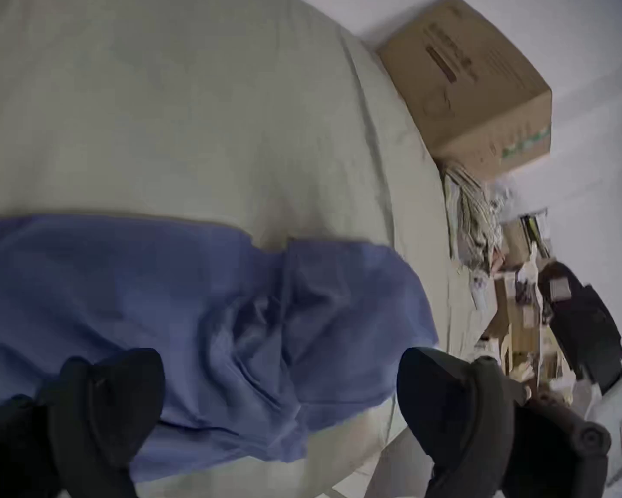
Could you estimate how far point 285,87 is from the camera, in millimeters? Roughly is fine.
About 293 millimetres.
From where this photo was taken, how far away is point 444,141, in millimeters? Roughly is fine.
It's 672 millimetres away.
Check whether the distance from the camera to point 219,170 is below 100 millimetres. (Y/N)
N
